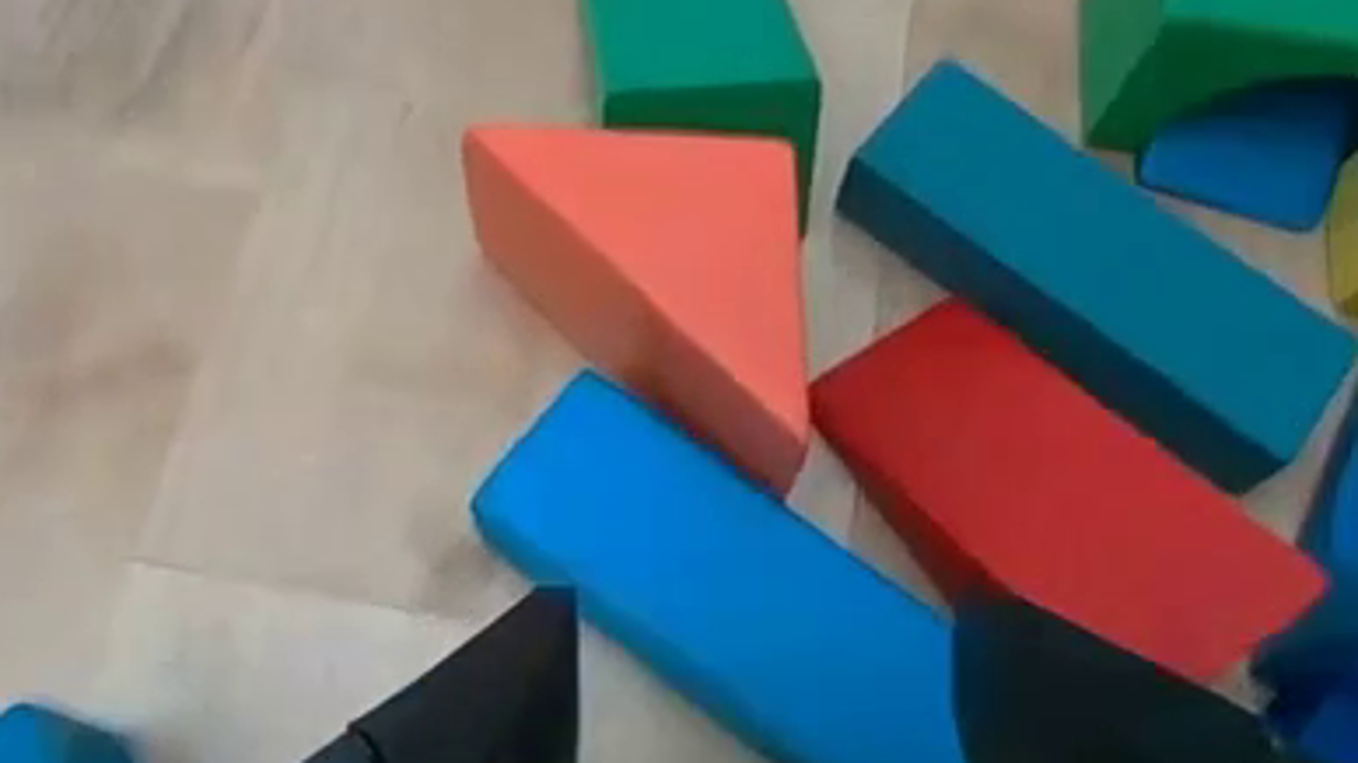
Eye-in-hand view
**Question:** In pixel coordinates, is x of the teal bar minus x of the orange wedge positive or negative?
(A) positive
(B) negative
**Answer:** A

**Question:** Putting the orange wedge and the red block at 1065,495 in a lunchbox without changing their sideways order in the image, on which side does the orange wedge end up: left or right?
(A) left
(B) right
**Answer:** A

**Question:** If a robot misplaced the small green block at 705,22 onto the teal bar's location, which direction in the image fixes it, left or right?
(A) left
(B) right
**Answer:** A

**Question:** To look directly at the red block at 1065,495, should a person facing the camera head-on turn right or left?
(A) left
(B) right
**Answer:** A

